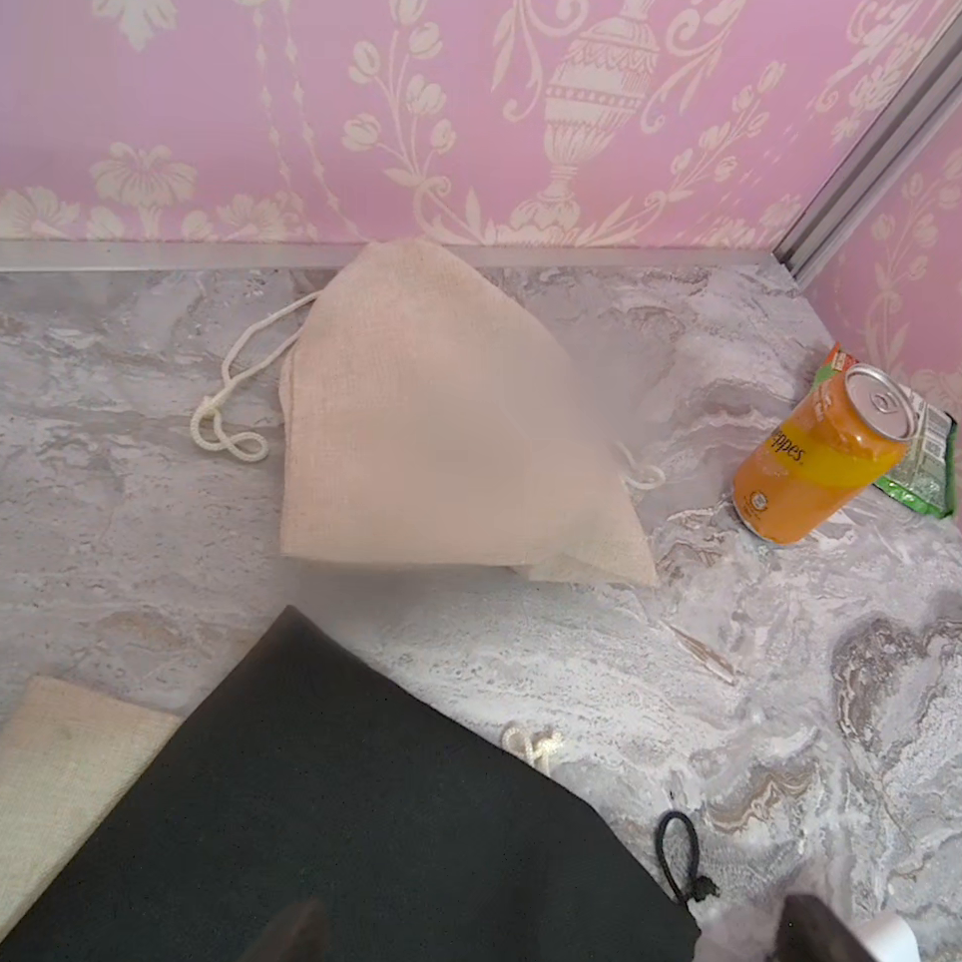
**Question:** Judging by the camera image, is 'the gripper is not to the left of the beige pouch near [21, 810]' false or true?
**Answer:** True.

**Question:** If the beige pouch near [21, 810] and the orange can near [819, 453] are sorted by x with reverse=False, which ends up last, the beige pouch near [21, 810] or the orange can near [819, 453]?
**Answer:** The orange can.

